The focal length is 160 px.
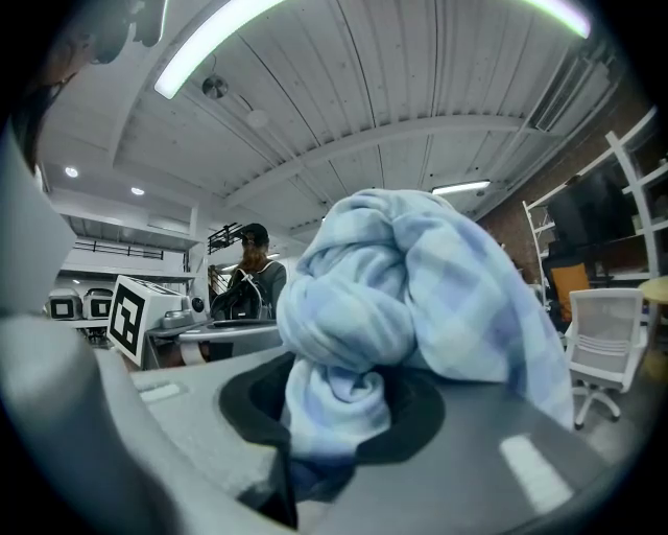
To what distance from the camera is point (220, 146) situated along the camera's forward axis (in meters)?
1.461

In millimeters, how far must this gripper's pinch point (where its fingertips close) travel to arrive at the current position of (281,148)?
2492

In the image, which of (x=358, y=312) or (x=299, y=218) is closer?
(x=358, y=312)

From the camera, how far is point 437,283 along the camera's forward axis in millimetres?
67

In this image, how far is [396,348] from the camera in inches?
2.57

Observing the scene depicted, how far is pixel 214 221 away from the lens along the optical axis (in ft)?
7.601

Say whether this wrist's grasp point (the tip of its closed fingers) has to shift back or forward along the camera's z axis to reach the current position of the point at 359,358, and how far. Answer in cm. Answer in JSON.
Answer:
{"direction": "back", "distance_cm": 4.0}

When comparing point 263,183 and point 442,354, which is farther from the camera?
point 263,183

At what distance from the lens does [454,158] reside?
206.2cm

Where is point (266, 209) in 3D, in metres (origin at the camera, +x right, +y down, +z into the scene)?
(-1.497, -1.330, 3.181)

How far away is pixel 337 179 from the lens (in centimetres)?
260.5

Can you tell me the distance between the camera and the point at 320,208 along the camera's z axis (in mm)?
3557

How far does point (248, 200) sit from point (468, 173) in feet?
14.941

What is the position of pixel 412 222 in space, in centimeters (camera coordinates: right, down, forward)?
(4.0, -2.5, 7.5)

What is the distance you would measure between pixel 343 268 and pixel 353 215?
0.028 metres

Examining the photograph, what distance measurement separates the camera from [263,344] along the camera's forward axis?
4.67 inches

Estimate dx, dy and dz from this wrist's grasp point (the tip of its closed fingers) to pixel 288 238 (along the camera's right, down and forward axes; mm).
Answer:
(-1301, -938, 4207)

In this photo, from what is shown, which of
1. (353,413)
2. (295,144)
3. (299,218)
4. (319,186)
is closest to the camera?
(353,413)

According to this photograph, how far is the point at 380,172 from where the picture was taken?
2.522 meters

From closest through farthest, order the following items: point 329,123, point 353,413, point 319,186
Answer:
point 353,413 < point 329,123 < point 319,186

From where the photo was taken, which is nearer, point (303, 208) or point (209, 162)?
point (209, 162)

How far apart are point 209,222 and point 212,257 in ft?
12.762

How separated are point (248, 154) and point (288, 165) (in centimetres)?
58.8

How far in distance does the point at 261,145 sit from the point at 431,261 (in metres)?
2.487

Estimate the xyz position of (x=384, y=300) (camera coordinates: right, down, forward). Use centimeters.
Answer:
(2.3, 1.4, 6.9)

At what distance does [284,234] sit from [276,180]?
211.1 cm

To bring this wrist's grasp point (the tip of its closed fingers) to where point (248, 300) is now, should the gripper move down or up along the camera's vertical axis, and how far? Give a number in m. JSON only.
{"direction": "down", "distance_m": 0.097}
